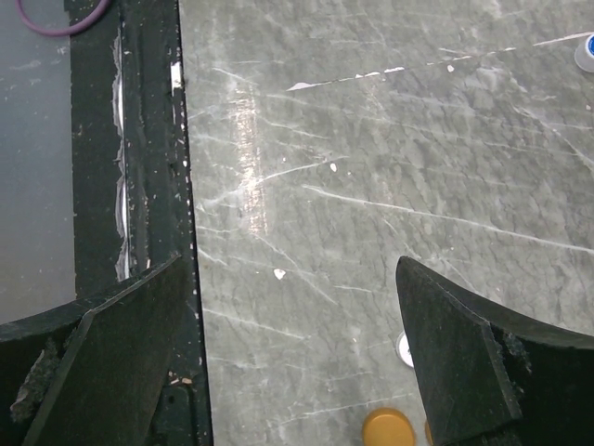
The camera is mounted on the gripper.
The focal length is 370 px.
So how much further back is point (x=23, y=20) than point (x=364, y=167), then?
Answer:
0.067 m
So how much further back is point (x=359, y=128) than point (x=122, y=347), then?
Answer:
0.236 m
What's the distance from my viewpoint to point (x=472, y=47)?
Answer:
0.336 m
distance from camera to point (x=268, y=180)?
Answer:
0.335 m
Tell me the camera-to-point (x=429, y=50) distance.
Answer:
0.340 m
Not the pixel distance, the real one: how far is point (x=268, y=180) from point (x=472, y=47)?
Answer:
0.226 m
